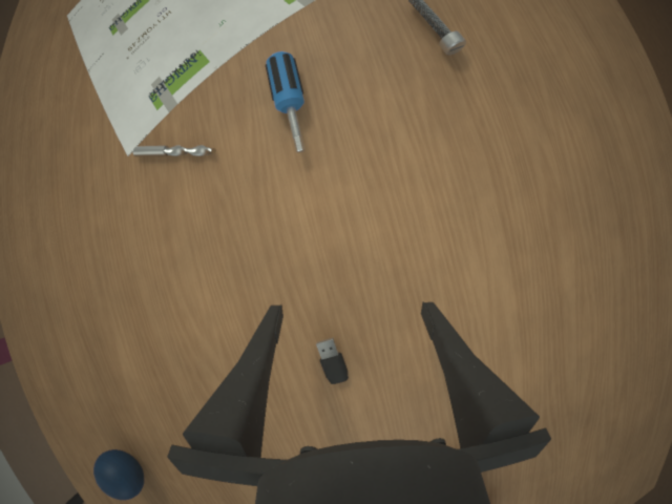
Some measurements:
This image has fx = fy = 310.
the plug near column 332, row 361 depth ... 7.8 inches
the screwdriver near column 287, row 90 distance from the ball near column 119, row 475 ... 14.2 inches
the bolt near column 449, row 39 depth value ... 6.8 inches
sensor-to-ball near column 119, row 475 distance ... 7.5 inches
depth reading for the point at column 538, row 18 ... 7.0 inches
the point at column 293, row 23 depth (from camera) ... 7.7 inches
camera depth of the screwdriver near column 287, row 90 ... 7.1 inches
